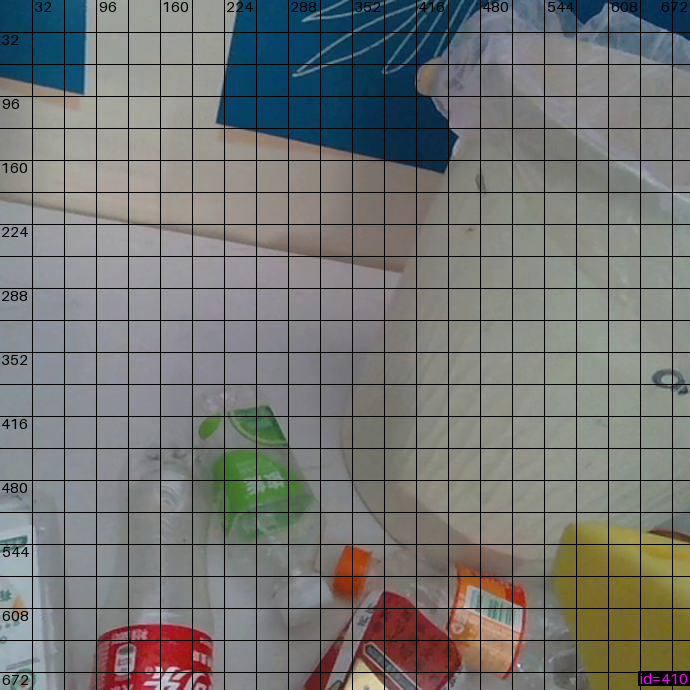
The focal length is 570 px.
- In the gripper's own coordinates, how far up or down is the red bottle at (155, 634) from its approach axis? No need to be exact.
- Down by 18 centimetres
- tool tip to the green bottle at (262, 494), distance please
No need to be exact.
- 27 centimetres
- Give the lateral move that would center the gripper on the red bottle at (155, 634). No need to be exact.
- Left by 6 centimetres
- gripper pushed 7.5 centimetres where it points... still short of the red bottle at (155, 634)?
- Yep
